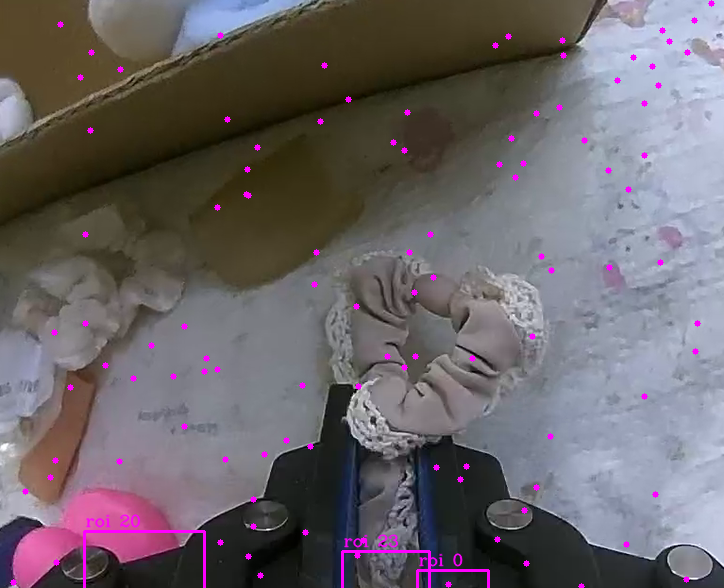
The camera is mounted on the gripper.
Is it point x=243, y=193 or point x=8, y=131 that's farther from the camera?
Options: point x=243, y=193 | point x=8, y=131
point x=8, y=131

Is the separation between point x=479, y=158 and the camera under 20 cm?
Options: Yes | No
Yes

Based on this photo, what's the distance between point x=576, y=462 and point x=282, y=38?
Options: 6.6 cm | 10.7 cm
10.7 cm

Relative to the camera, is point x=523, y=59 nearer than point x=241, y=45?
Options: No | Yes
No

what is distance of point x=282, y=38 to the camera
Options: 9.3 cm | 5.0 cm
9.3 cm

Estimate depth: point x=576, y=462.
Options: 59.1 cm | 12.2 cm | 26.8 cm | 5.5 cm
12.2 cm

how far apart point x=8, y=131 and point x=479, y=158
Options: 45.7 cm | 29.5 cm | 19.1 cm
19.1 cm

